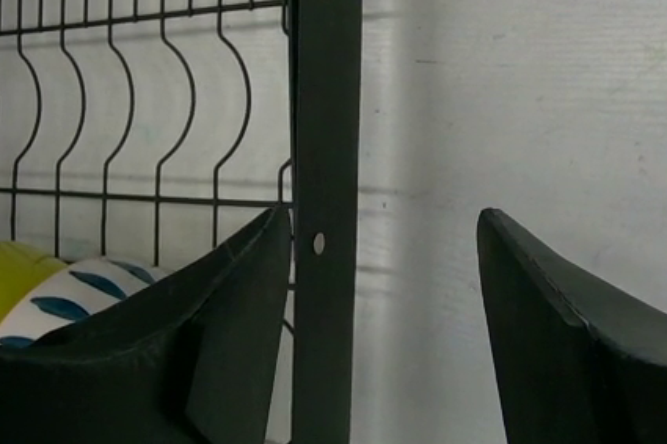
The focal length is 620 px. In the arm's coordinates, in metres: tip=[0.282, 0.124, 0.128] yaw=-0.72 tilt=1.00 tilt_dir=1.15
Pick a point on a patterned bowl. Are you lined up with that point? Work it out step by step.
Patterned bowl: pixel (88, 286)
Where the gripper would land, going straight down: (511, 205)
Offset right in the picture ~ -0.152 m
Offset up in the picture ~ -0.033 m
Picture right, in the arm's axes = (cos(yaw), sin(yaw)) = (cos(-0.72), sin(-0.72)) = (0.752, -0.659)
Picture up, in the arm's axes = (-sin(yaw), cos(yaw)) = (0.659, 0.752)
Move = offset right * picture right + offset up * picture up = -0.152 * (0.752, -0.659) + (-0.033) * (0.659, 0.752) = (-0.136, 0.075) m
Goal = tip + move = (0.282, 0.124) + (-0.136, 0.075) = (0.146, 0.199) m
Length of the move = sqrt((-0.136)**2 + 0.075**2) = 0.155 m
Lined up (within 0.02 m)? 0.155 >= 0.02, so no
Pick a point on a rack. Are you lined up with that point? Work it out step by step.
Rack: pixel (137, 27)
Where the gripper would land, going straight down: (511, 205)
Offset right in the picture ~ -0.206 m
Offset up in the picture ~ 0.096 m
Picture right, in the arm's axes = (cos(yaw), sin(yaw)) = (cos(-0.72), sin(-0.72)) = (0.752, -0.659)
Picture up, in the arm's axes = (-sin(yaw), cos(yaw)) = (0.659, 0.752)
Move = offset right * picture right + offset up * picture up = -0.206 * (0.752, -0.659) + 0.096 * (0.659, 0.752) = (-0.092, 0.208) m
Goal = tip + move = (0.282, 0.124) + (-0.092, 0.208) = (0.190, 0.332) m
Length of the move = sqrt((-0.092)**2 + 0.208**2) = 0.227 m
Lined up (within 0.02 m)? 0.227 >= 0.02, so no
